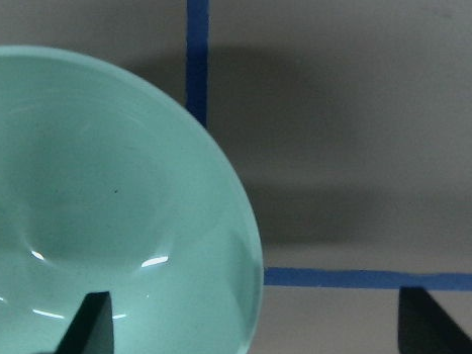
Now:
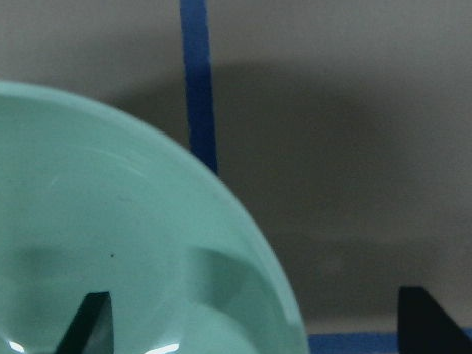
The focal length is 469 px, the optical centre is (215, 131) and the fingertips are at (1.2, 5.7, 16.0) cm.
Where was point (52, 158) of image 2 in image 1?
[74, 109]
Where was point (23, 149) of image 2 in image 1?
[54, 99]
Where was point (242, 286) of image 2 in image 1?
[219, 223]
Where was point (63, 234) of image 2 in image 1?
[77, 171]
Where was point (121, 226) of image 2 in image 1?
[127, 168]
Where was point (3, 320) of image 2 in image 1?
[27, 235]
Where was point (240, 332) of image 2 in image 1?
[214, 257]
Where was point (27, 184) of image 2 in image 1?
[55, 128]
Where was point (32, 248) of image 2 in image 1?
[55, 180]
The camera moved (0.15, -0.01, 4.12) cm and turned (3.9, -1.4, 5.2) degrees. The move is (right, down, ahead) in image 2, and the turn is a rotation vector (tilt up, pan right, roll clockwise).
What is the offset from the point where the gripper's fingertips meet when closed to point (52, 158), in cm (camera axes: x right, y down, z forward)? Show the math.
In image 1: (74, 109)
Lens distortion: small
Without the rotation = (74, 109) rotated by (-3.9, 1.4, -5.2) degrees = (86, 153)
Disparity in x = 86 − 52 = 34 px
Pixels from centre = 86 − 215 = -129 px
Depth = (focal length × move right − pixels from centre × move ahead) ÷ disparity = (469 × 0.15 − (-129) × 4.12) ÷ 34 = (70.35 − (-531.48)) ÷ 34 = 601.83 ÷ 34 = 17.7 cm
Right of the camera = (x − centre x) × depth ÷ focal length = (52 − 215) × 17.7 ÷ 469 = -6.2 cm
Down from the camera = (y − centre y) × depth ÷ focal length = (158 − 131) × 17.7 ÷ 469 = 1.0 cm
Offset = (right, down, depth) − fingertips = (-6.2, 1.0, 17.7) − (1.2, 5.7, 16.0) = (-7.4, -4.7, 1.7) cm
Would closing now pinch that exact spot? no
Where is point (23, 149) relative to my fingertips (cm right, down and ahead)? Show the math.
In image 1: (54, 99)
Lens distortion: small
Without the rotation = (54, 99) rotated by (-3.9, 1.4, -5.2) degrees = (66, 145)
Disparity in x = 66 − 23 = 43 px
Pixels from centre = 66 − 215 = -149 px
Depth = (focal length × move right − pixels from centre × move ahead) ÷ disparity = (469 × 0.15 − (-149) × 4.12) ÷ 43 = (70.35 − (-613.88)) ÷ 43 = 684.23 ÷ 43 = 15.9 cm
Right of the camera = (x − centre x) × depth ÷ focal length = (23 − 215) × 15.9 ÷ 469 = -6.5 cm
Down from the camera = (y − centre y) × depth ÷ focal length = (149 − 131) × 15.9 ÷ 469 = 0.6 cm
Offset = (right, down, depth) − fingertips = (-6.5, 0.6, 15.9) − (1.2, 5.7, 16.0) = (-7.7, -5.1, -0.1) cm
Would closing now pinch that exact spot? no
